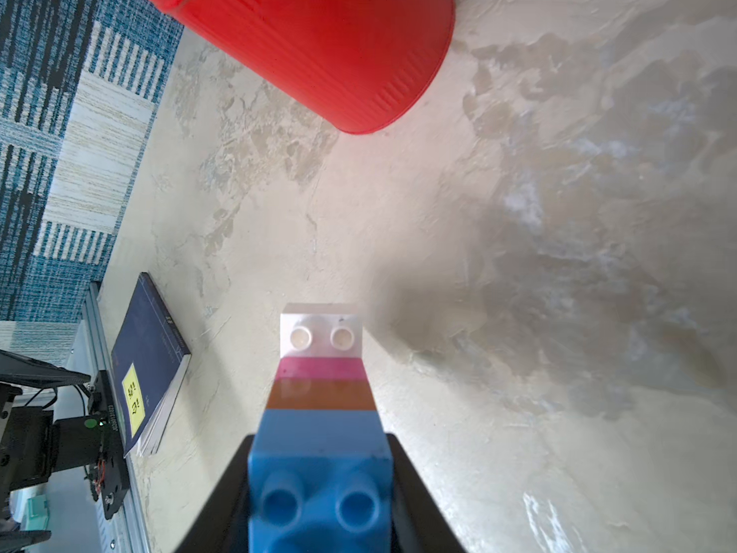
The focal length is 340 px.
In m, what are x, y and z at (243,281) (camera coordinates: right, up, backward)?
(-0.118, -0.004, -0.302)

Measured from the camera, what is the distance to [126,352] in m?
0.425

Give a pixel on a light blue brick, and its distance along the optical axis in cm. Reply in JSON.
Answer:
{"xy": [320, 509], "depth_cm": 8.3}

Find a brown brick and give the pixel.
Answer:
[320,396]

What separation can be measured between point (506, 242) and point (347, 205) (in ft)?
0.354

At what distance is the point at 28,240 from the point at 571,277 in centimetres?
77.7

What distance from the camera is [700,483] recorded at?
134mm

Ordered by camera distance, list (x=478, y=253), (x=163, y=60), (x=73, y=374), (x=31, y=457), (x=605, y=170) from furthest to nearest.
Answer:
1. (x=163, y=60)
2. (x=31, y=457)
3. (x=73, y=374)
4. (x=478, y=253)
5. (x=605, y=170)

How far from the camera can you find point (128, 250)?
0.503 m

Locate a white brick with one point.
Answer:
(322, 333)

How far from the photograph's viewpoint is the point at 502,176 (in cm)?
18.1

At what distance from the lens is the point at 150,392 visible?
363mm

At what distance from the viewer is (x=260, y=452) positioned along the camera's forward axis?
0.270ft

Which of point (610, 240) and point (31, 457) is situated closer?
point (610, 240)

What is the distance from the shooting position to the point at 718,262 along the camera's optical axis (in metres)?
0.137

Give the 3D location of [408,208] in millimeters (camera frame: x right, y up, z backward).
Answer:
(22, 39, -211)

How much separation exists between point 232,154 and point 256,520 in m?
0.337

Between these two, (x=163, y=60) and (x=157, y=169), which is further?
(x=163, y=60)

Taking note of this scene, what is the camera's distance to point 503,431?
16.9cm

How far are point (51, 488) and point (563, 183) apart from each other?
0.937 m
